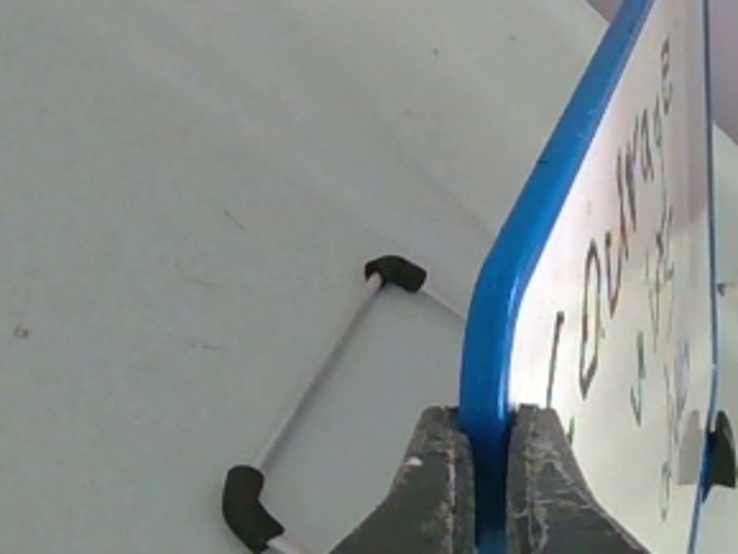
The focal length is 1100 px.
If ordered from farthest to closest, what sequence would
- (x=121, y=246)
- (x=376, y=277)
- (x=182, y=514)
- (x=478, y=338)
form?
(x=376, y=277), (x=121, y=246), (x=182, y=514), (x=478, y=338)

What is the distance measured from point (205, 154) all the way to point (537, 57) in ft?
1.030

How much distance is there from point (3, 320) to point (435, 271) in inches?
7.27

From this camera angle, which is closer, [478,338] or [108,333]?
[478,338]

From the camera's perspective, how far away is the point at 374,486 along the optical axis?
13.97 inches

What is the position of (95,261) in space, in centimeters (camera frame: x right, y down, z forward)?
(-8.5, -0.5, 36.3)

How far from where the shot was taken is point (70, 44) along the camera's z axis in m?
0.434

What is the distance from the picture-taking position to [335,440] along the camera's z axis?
0.360 m

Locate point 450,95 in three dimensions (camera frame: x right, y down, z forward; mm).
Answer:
(44, -95, 576)

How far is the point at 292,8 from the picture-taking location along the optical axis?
549 millimetres

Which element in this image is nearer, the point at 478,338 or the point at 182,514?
the point at 478,338

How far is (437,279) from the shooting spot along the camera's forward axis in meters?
0.453

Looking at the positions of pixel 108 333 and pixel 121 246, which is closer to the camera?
pixel 108 333

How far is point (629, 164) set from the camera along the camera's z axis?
0.752 ft

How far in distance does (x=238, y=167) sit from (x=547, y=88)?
278 millimetres

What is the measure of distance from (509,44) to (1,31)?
0.334 m

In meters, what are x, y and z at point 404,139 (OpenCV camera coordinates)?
(0.019, -0.065, 0.521)

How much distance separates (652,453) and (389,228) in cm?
20.9

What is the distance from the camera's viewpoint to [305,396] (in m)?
0.365

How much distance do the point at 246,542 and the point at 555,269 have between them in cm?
17.7

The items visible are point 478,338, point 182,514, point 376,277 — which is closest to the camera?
point 478,338

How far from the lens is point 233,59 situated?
48.8cm

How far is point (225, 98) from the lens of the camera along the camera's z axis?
1.529 ft
